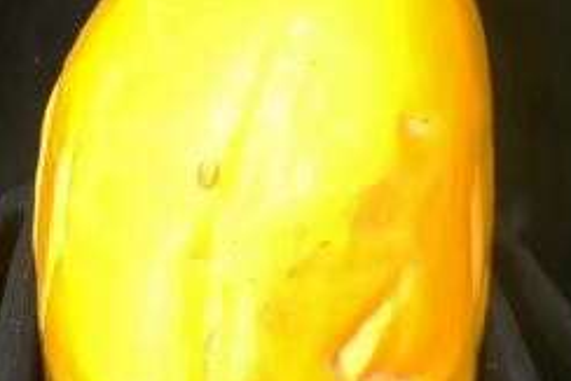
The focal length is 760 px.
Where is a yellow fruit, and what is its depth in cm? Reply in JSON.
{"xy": [265, 185], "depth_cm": 8.4}
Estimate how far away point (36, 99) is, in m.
0.12
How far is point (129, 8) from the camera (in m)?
0.10
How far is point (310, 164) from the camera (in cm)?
8.4
